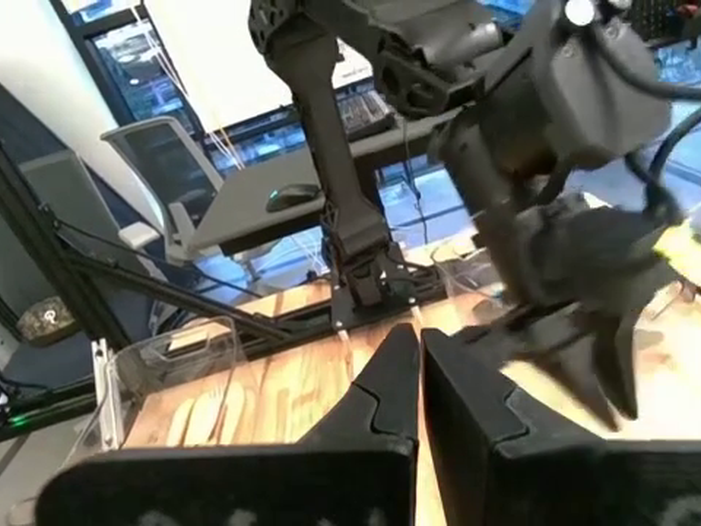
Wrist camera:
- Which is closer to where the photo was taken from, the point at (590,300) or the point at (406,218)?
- The point at (590,300), it seems.
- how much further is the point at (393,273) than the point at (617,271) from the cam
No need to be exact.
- 18 in more distance.
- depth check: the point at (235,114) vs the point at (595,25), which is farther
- The point at (235,114), by depth.
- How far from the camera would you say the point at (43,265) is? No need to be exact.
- Its depth is about 24 in.
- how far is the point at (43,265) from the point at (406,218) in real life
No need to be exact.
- About 102 in apart.
